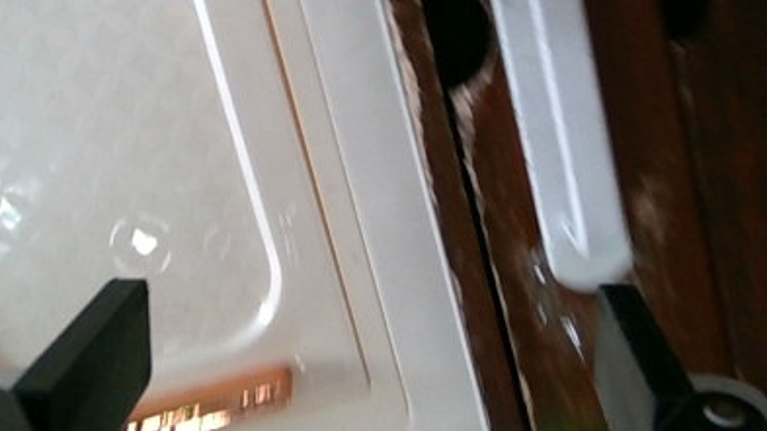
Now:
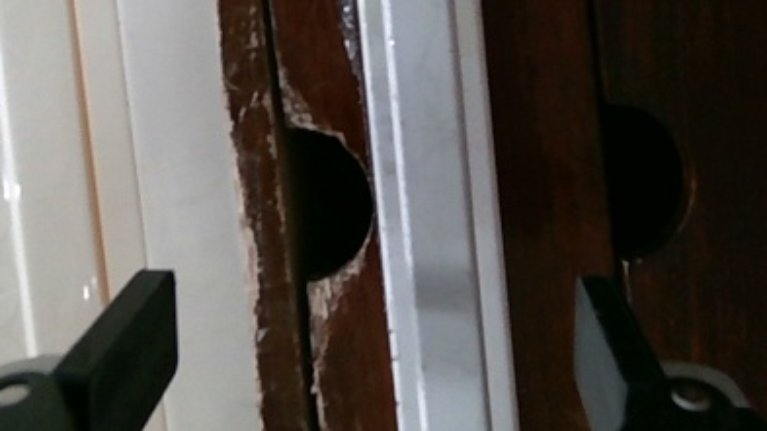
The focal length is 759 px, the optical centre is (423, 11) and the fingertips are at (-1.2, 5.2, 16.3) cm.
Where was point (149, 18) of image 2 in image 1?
out of view
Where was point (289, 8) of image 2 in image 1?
out of view
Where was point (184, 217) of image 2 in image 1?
[349, 62]
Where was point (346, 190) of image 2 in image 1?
[470, 23]
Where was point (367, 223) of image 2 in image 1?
[489, 45]
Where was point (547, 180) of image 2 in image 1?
out of view
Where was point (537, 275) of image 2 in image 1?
[616, 67]
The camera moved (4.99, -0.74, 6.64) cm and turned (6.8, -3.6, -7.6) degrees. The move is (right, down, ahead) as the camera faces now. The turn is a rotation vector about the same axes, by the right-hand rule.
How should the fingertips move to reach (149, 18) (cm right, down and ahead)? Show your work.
Same point in image 1: out of view, so can't triangulate
Depth ≈ 20.1 cm
Right of the camera = (x − centre x) × depth / focal length = (149 − 423) × 20.1 / 759 = -7.3 cm
Down from the camera = (y − centre y) × depth / focal length = (18 − 11) × 20.1 / 759 = 0.2 cm
Offset = (right, down, depth) − fingertips = (-7.3, 0.2, 20.1) − (-1.2, 5.2, 16.3) = (-6.1, -5.0, 3.8) cm
Is that point where the fingertips would close? no
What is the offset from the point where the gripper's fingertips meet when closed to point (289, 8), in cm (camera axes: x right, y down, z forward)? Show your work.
Same point in image 1: out of view, so can't triangulate
Depth ≈ 19.1 cm
Right of the camera = (x − centre x) × depth / focal length = (289 − 423) × 19.1 / 759 = -3.4 cm
Down from the camera = (y − centre y) × depth / focal length = (8 − 11) × 19.1 / 759 = -0.1 cm
Offset = (right, down, depth) − fingertips = (-3.4, -0.1, 19.1) − (-1.2, 5.2, 16.3) = (-2.2, -5.3, 2.8) cm
Is that point where the fingertips would close? no
